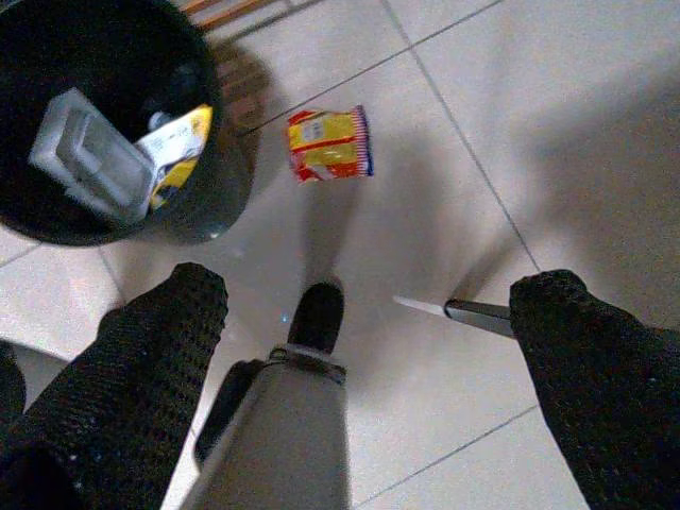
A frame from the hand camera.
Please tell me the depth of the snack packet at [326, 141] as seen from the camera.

59.2 centimeters

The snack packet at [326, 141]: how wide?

11.1 centimeters

